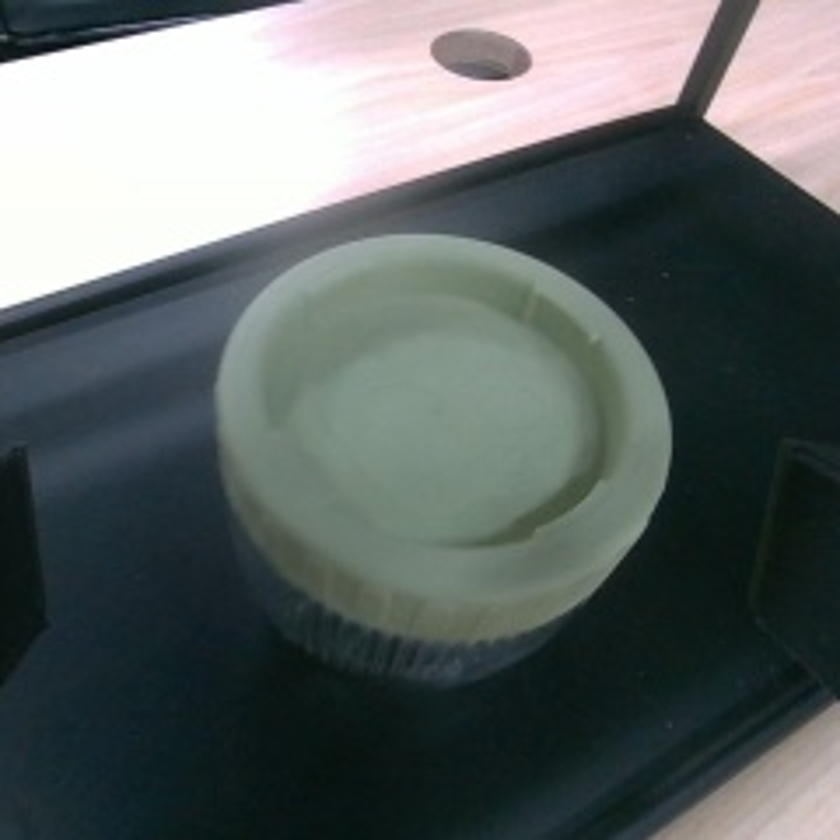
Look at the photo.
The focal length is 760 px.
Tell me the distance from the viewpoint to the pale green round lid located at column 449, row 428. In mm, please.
It's 138 mm away.
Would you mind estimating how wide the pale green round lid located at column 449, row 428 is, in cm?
It's about 7.7 cm across.
